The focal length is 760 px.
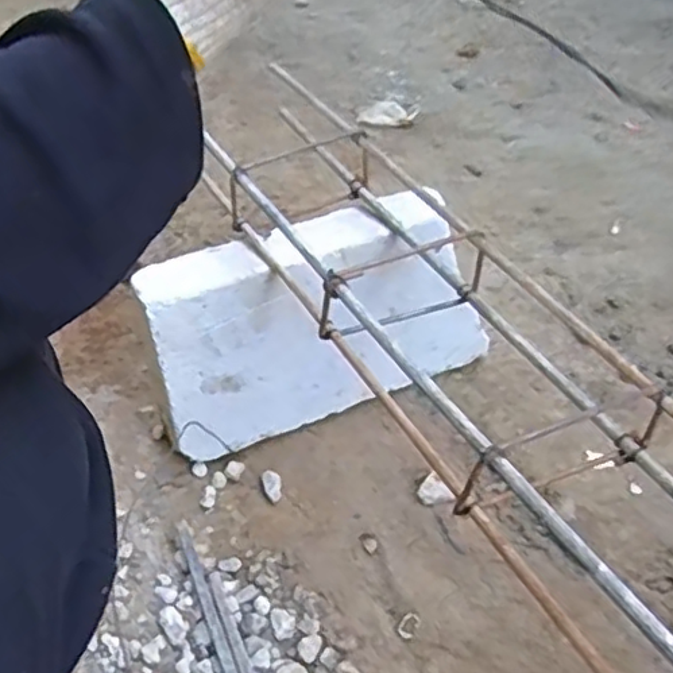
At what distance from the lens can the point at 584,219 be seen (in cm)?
110.3

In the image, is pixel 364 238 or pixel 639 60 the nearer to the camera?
pixel 364 238

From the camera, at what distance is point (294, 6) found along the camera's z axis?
1.678m

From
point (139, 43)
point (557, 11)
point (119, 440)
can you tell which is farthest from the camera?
point (557, 11)

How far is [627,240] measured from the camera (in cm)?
107.2

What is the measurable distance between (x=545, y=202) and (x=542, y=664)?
2.251ft

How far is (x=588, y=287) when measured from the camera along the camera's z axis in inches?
39.23

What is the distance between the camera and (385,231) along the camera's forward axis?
2.395 feet

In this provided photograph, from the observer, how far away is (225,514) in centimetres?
74.7

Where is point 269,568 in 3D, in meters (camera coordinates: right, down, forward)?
(-0.062, 0.212, 0.691)

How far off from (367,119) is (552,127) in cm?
30.4

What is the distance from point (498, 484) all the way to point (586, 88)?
2.763 feet

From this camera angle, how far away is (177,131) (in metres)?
0.343

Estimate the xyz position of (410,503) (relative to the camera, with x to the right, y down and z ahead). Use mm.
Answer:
(73, 165, 755)

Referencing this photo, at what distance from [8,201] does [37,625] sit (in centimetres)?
19.0

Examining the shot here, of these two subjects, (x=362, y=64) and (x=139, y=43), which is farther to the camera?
(x=362, y=64)

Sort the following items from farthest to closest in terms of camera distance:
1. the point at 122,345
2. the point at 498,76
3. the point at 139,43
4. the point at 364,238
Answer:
the point at 498,76, the point at 122,345, the point at 364,238, the point at 139,43

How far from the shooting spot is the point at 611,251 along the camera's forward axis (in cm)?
105.7

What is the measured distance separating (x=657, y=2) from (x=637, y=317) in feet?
3.350

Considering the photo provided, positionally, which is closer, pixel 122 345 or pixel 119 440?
pixel 119 440

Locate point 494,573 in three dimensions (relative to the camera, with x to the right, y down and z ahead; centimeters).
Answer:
(14.4, 21.8, 70.3)

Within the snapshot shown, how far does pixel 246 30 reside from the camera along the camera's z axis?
5.216 feet

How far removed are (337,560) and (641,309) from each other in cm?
51.5
